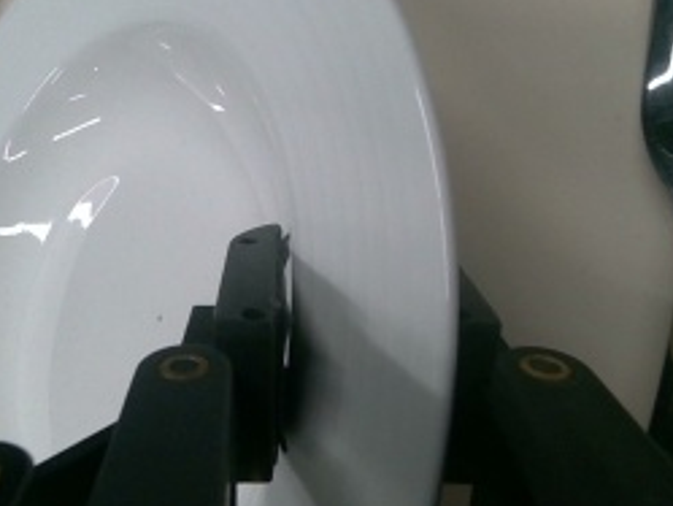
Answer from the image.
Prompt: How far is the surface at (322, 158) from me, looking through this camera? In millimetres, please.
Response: Roughly 85 mm from the viewpoint.

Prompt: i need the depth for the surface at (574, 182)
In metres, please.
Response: Approximately 0.099 m.

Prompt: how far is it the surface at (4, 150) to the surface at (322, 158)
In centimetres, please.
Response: Around 13.5 cm, point to point.

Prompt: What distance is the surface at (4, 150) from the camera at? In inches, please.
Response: Approximately 6.8 in.

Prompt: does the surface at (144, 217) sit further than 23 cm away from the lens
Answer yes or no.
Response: no

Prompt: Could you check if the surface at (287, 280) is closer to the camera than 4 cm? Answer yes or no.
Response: no

